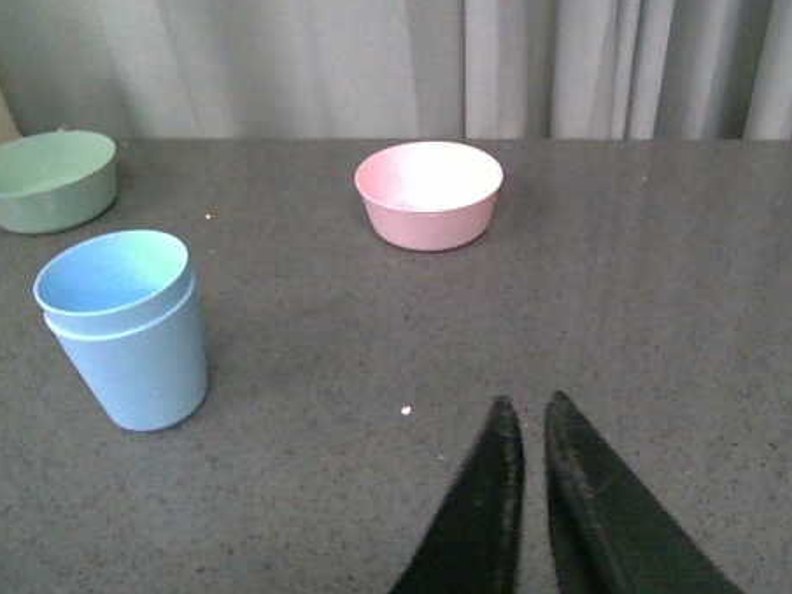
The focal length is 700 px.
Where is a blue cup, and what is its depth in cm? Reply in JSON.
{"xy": [123, 321], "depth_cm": 34.7}
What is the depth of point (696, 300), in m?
0.51
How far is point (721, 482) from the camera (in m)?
0.37
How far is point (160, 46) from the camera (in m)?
0.69
